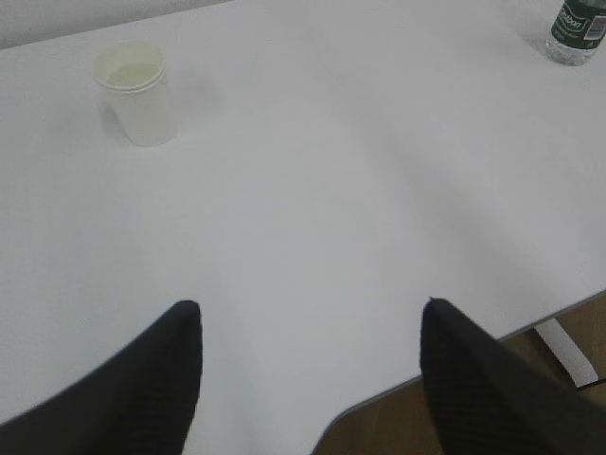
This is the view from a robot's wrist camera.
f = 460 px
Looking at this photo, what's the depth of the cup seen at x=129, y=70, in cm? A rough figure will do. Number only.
47
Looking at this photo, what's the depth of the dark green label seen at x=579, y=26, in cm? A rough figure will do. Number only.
54
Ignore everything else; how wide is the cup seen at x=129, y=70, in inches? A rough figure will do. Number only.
2
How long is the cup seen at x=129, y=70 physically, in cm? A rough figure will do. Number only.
10
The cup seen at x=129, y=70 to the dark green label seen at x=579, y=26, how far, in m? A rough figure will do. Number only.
0.50
